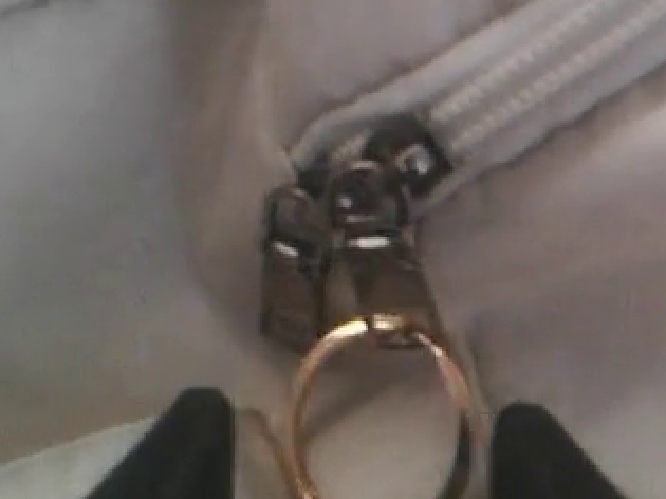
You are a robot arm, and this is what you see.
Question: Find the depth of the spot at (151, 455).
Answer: 0.100 metres.

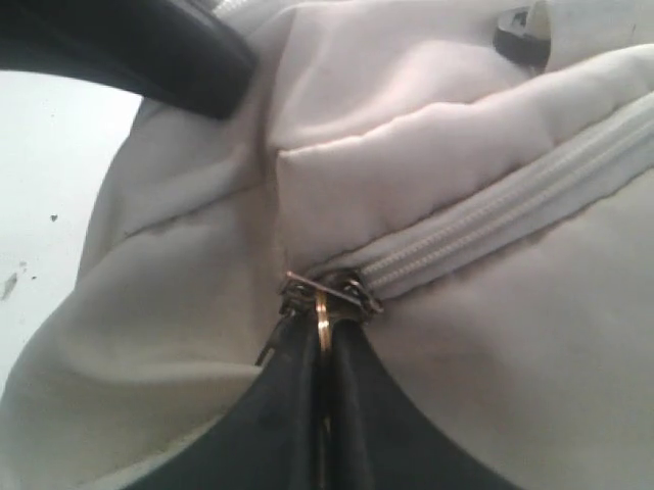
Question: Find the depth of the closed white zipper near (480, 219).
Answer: 0.123 metres.

